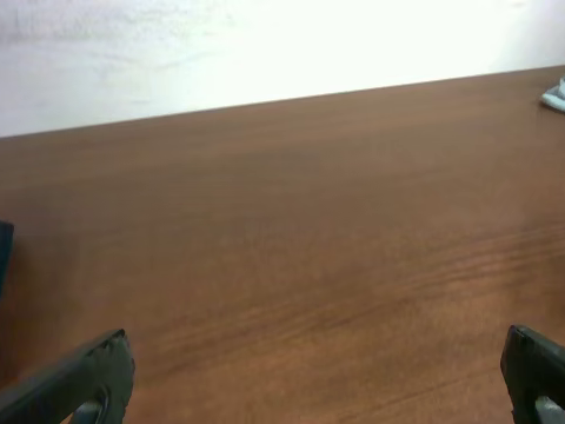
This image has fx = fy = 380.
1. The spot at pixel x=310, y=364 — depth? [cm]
approximately 24.6 centimeters
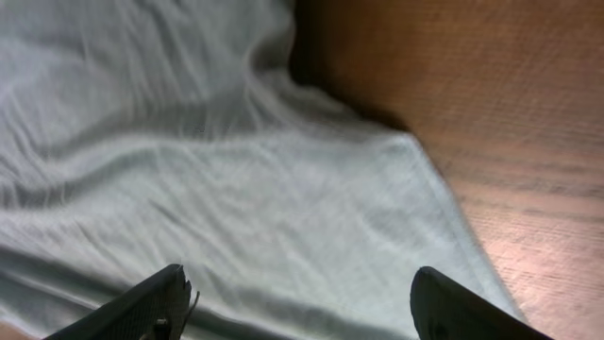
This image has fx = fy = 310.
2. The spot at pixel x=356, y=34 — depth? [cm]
approximately 11.9 centimeters
